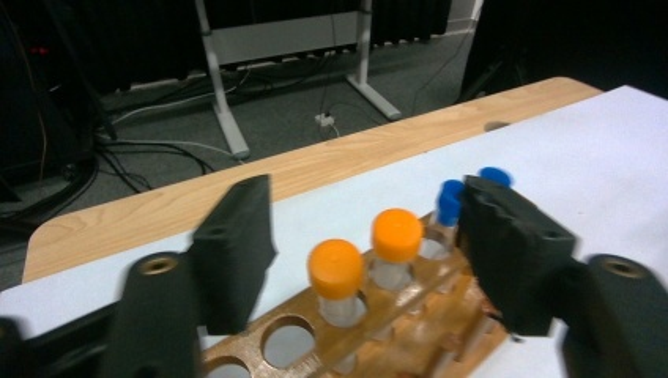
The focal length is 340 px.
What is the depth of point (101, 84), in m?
1.749
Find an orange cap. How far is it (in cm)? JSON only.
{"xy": [334, 259], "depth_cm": 12.8}
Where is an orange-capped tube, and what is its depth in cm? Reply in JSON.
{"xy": [397, 232], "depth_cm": 13.8}
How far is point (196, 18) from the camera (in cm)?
134.1
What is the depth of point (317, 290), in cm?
12.8
